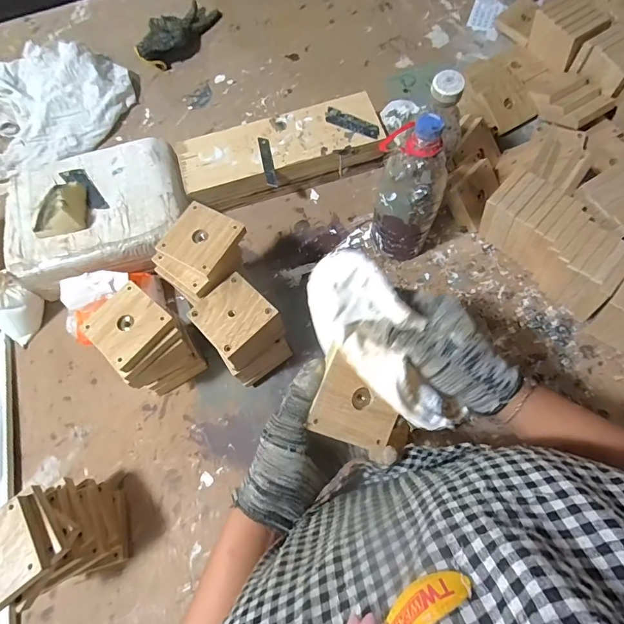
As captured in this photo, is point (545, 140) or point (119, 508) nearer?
point (119, 508)

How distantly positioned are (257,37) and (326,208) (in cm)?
44.7

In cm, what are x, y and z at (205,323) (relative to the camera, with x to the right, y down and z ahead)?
(-12.8, 1.4, 47.0)

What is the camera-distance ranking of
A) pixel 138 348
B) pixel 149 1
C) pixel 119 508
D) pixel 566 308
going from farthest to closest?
1. pixel 149 1
2. pixel 566 308
3. pixel 119 508
4. pixel 138 348

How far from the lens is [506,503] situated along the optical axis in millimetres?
196

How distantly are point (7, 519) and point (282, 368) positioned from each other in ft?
1.136

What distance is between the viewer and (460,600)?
15.8 cm

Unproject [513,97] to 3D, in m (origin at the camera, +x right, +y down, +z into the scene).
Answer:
(0.370, -0.394, 0.718)

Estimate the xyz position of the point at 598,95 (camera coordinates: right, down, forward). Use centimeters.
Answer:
(50.8, -38.4, 69.4)

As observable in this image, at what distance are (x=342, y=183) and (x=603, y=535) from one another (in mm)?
637

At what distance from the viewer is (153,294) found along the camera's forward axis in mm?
612

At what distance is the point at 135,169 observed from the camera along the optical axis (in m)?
0.613

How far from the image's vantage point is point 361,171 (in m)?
0.704

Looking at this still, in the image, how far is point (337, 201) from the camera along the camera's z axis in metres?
0.694

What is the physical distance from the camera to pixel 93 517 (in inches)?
18.30

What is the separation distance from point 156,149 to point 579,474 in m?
0.679

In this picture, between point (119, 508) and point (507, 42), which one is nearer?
point (119, 508)

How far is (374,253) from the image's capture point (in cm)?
64.7

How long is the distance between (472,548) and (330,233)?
549mm

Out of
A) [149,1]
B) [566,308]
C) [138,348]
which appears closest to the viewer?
[138,348]

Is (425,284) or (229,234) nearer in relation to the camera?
(229,234)

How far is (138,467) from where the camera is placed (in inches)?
21.20

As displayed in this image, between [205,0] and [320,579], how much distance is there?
108.9cm
